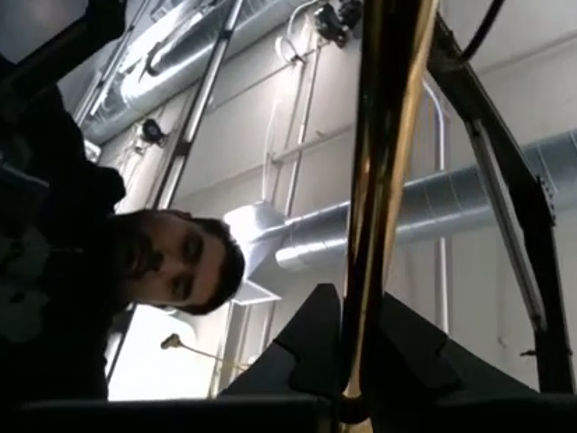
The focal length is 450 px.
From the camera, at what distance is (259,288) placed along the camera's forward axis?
8.641 ft

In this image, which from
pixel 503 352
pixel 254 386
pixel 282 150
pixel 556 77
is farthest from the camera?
pixel 282 150

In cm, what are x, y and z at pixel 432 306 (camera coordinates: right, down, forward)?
(73.1, 45.8, 227.5)

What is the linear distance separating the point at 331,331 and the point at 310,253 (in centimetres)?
236.8

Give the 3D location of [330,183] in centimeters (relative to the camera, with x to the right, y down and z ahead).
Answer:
(29.4, -22.8, 316.2)

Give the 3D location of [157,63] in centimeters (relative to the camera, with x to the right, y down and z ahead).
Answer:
(-147.6, -172.1, 512.6)

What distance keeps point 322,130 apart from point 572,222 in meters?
1.955

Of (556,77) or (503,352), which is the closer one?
(503,352)

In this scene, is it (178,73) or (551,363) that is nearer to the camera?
(551,363)

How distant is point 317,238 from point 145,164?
10.614ft

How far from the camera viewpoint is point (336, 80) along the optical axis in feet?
11.913

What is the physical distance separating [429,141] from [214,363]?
197.9cm

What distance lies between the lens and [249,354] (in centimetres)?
291.8

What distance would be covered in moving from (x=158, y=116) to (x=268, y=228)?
3.379 m

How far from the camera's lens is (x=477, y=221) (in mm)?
1916

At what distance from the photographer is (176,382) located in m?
2.978

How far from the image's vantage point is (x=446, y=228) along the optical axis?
1.998 metres

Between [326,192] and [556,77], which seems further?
[326,192]

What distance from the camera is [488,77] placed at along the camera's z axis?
2615 mm

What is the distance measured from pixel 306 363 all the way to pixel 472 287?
232.0 centimetres

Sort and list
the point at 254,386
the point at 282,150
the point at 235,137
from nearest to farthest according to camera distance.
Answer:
the point at 254,386 → the point at 282,150 → the point at 235,137

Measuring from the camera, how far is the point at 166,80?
16.390ft

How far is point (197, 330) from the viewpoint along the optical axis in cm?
327.2
